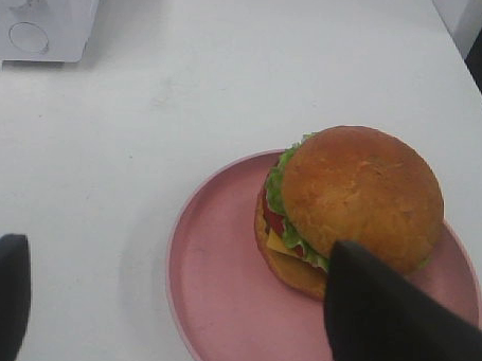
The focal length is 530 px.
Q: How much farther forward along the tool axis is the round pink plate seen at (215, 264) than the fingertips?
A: 0.225 m
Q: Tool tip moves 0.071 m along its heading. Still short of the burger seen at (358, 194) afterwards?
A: yes
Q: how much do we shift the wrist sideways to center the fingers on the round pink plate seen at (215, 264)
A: right by 0.028 m
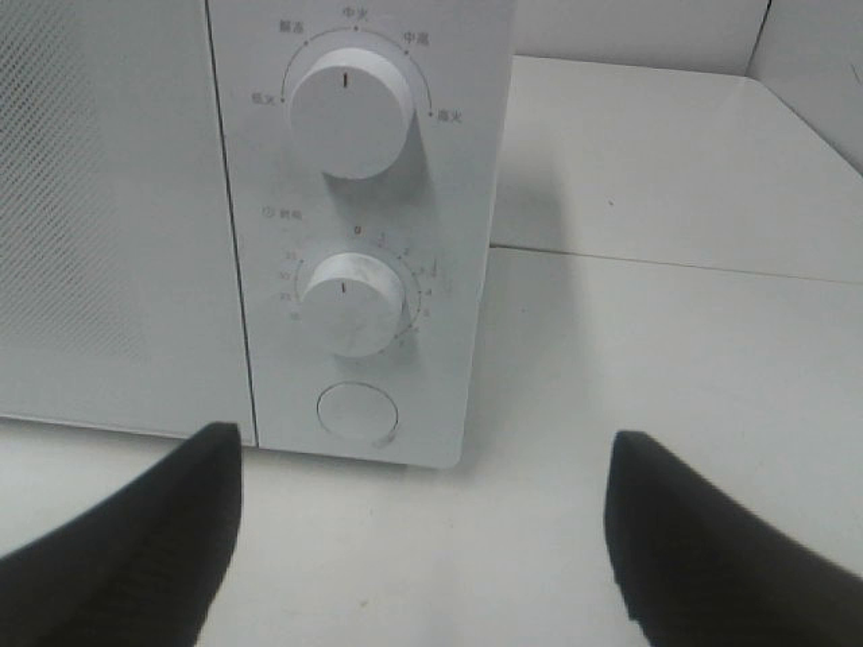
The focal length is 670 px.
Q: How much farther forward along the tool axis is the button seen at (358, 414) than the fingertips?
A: 0.156 m
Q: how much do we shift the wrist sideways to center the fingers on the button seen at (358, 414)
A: left by 0.029 m
